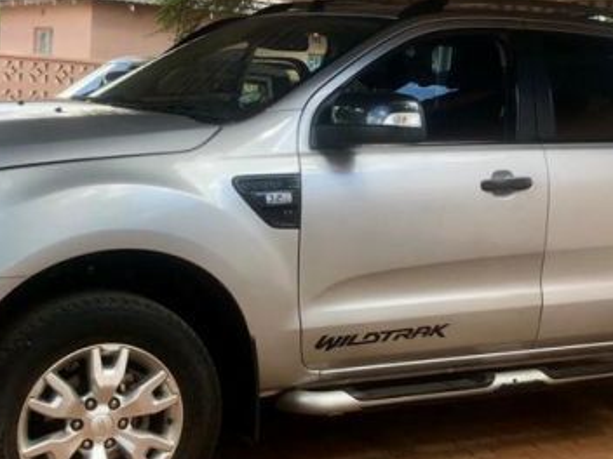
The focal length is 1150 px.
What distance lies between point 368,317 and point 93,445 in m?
1.11

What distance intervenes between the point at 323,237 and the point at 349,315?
1.06ft

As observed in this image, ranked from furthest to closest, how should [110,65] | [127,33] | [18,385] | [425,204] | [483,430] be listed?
[127,33]
[110,65]
[483,430]
[425,204]
[18,385]

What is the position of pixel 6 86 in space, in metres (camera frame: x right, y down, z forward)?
(-4.45, -2.14, 17.30)

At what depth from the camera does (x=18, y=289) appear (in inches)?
149

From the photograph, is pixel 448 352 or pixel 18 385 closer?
pixel 18 385

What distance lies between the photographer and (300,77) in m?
4.44

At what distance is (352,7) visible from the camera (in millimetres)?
5069

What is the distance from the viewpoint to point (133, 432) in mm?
3941

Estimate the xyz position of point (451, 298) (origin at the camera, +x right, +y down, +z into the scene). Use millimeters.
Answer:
(575, 271, 4535)

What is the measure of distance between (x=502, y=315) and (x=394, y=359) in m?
0.51

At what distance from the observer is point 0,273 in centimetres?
369

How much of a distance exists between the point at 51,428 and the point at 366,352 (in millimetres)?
1205

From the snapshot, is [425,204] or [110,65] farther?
[110,65]

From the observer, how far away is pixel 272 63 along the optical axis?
466 cm

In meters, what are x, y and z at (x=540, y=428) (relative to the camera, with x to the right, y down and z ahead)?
(1.16, 0.99, 5.71)

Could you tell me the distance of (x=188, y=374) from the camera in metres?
4.00

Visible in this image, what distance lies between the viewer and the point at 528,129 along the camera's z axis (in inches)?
189

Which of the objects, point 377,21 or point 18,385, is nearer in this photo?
point 18,385

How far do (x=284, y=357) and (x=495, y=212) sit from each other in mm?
1056

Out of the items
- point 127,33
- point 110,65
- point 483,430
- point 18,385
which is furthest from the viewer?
point 127,33

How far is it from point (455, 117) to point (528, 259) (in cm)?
66

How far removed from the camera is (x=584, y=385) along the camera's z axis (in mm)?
6599
